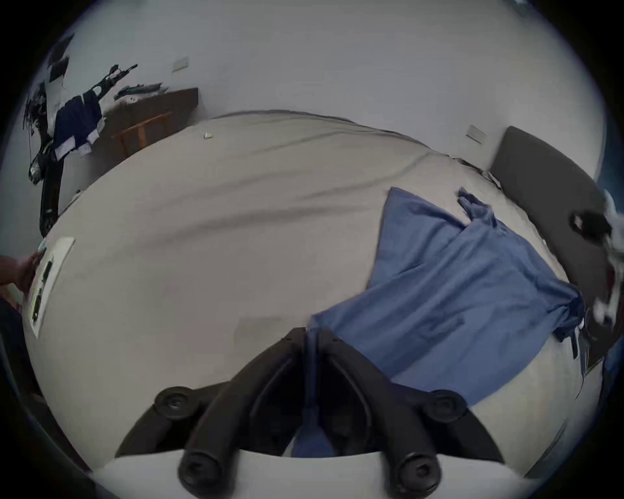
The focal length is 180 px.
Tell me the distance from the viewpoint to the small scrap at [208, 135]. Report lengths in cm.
48.5 centimetres.
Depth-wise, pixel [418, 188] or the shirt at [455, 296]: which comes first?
The shirt at [455, 296] is closer.
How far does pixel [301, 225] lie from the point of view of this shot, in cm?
Around 21.8 centimetres.
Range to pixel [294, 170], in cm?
That's 32.0 centimetres.
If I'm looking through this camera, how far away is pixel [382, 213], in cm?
It's about 26.0 centimetres away.
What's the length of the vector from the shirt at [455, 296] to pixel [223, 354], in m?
The distance is about 0.232 metres.
